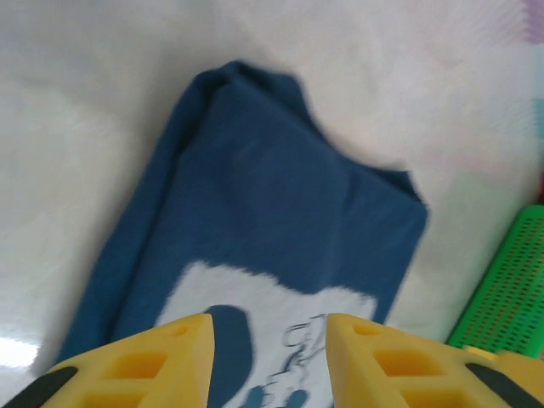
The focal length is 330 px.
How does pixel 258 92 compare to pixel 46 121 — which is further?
pixel 258 92

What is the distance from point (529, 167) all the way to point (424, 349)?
0.563 meters

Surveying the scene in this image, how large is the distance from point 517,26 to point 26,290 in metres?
0.470

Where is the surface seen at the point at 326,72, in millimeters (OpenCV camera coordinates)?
(38, -84, 210)

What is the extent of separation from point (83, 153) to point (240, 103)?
74 millimetres

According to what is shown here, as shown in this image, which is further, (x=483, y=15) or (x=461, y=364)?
(x=483, y=15)

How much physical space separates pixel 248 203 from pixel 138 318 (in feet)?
0.260

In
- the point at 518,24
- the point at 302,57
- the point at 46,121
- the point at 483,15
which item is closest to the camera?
the point at 46,121

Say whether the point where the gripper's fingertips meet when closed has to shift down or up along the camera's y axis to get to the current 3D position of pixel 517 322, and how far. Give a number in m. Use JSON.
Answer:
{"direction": "down", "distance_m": 0.114}

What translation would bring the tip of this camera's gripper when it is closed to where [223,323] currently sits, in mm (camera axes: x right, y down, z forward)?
(-26, 33, 98)

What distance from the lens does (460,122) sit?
0.330m

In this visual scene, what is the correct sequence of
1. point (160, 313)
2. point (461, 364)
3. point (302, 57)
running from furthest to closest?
point (302, 57), point (160, 313), point (461, 364)

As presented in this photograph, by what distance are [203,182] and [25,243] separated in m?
0.080

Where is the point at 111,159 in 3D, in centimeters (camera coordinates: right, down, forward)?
(-7.0, -2.1, 15.1)

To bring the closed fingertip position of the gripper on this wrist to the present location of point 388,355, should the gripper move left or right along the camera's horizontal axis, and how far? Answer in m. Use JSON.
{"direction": "right", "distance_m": 0.025}

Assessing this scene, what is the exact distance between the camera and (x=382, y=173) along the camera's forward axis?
27.1cm

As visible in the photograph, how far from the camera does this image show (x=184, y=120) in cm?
15.8

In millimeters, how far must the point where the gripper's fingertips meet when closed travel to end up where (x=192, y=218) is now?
89

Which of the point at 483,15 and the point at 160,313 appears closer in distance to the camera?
the point at 160,313

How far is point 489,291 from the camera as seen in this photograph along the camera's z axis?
0.467 metres

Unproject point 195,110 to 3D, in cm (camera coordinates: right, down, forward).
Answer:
(-3.4, -4.5, 16.0)

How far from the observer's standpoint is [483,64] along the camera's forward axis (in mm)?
324

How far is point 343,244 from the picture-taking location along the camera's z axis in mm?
237

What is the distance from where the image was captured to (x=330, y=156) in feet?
0.671

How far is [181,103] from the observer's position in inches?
6.16

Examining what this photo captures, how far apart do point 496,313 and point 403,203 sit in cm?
30.8

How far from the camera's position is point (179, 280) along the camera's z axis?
0.170 m
